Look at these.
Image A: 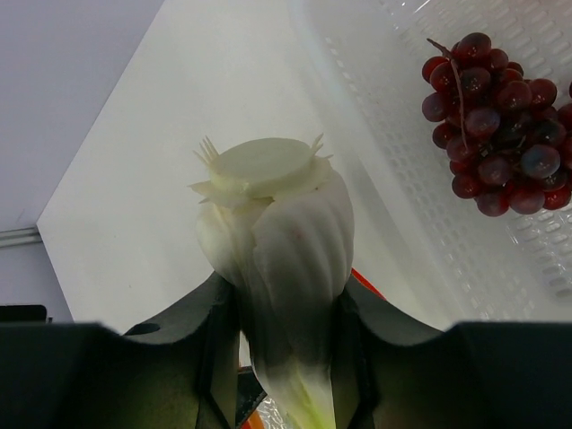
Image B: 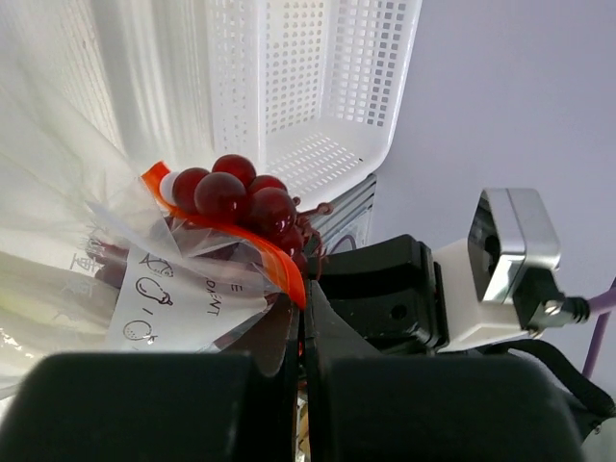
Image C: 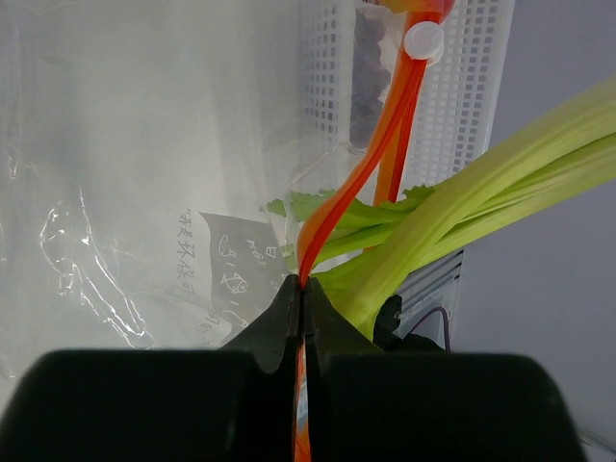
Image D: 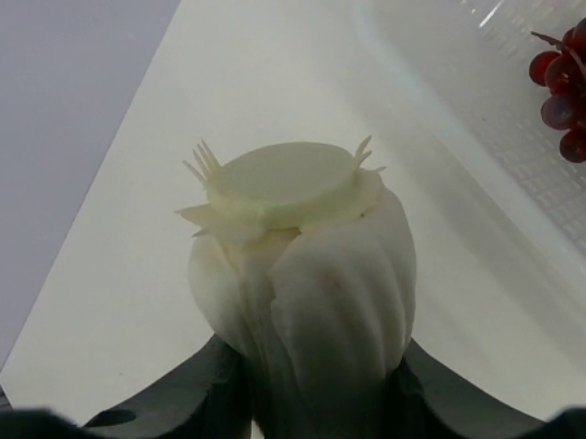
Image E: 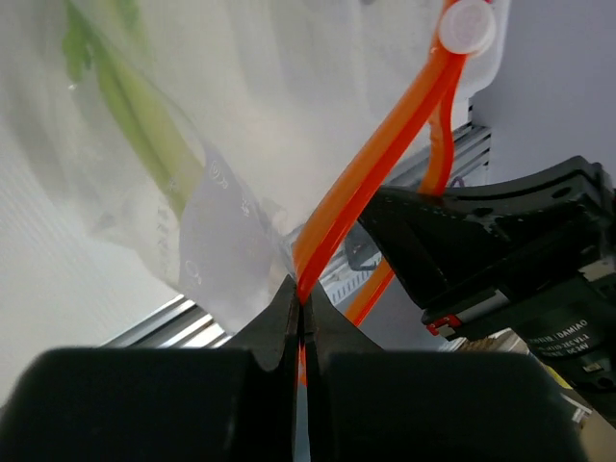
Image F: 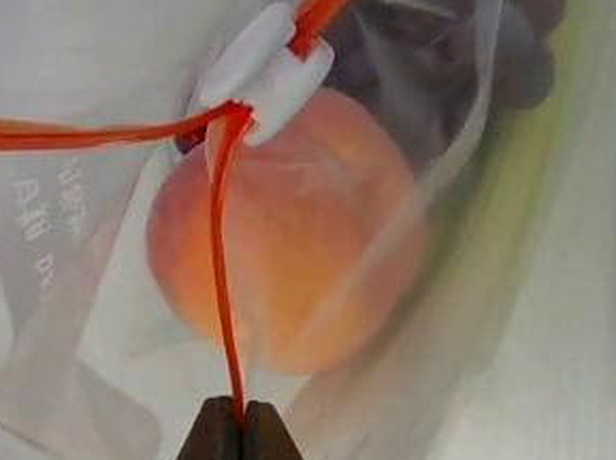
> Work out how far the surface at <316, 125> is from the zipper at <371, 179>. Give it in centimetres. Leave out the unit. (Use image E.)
34.2
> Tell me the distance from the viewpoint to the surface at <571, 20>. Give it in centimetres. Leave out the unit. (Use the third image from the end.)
32.5
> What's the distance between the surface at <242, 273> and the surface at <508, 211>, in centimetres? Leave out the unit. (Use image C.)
29.7
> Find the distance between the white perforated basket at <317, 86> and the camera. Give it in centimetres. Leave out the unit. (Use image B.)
49.9
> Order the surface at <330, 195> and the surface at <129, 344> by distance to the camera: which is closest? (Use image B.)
surface at <129, 344>
